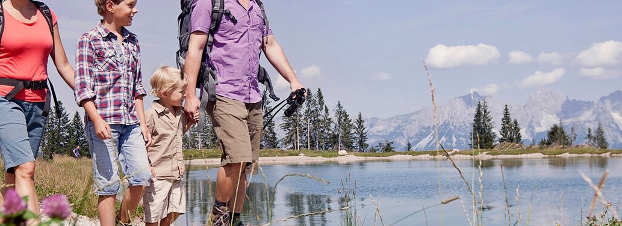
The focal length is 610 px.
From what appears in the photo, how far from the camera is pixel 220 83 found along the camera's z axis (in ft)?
13.6

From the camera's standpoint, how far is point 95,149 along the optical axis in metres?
3.69

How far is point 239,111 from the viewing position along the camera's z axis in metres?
4.14

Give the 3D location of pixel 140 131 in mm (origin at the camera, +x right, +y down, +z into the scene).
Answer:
(-1086, 121, 3788)

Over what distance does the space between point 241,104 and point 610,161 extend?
1512 inches

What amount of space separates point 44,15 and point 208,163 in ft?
4.96

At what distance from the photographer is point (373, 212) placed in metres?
9.46

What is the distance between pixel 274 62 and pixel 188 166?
92.0 inches

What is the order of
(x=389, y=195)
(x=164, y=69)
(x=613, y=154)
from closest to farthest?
1. (x=164, y=69)
2. (x=389, y=195)
3. (x=613, y=154)

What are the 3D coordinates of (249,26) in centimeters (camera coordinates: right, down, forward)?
(-44, -62, 430)

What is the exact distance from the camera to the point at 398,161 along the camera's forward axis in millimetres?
47124

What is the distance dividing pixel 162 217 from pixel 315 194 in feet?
35.6

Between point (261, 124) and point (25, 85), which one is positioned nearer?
point (25, 85)

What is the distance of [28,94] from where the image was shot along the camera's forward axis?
3.42 meters

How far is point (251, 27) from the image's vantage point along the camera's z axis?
4322 millimetres

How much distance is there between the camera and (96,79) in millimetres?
3671

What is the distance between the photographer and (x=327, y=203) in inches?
461

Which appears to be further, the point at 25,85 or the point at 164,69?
the point at 164,69

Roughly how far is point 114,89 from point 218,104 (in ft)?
2.46

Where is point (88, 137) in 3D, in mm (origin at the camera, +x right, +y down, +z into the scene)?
(-1412, 156, 3746)

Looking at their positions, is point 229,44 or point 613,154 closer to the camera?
point 229,44

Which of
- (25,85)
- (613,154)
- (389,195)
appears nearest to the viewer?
(25,85)

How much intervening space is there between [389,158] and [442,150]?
58335mm
